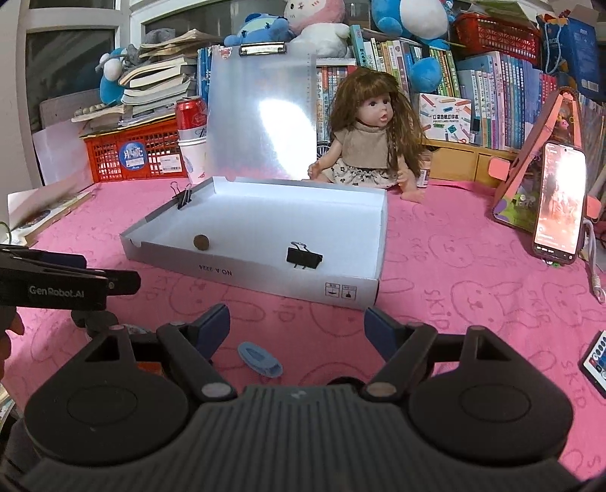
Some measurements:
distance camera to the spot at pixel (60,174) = 0.549 m
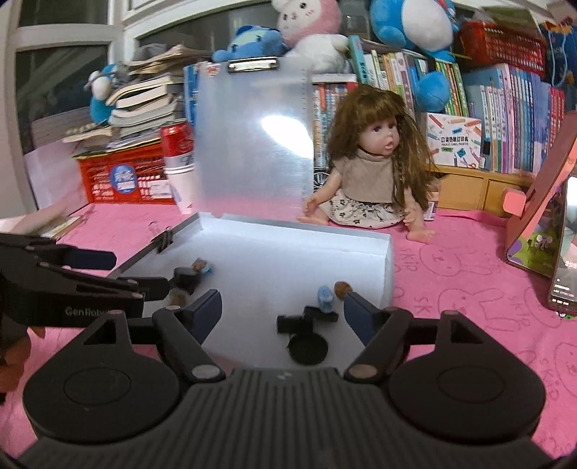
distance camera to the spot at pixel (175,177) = 0.474 m
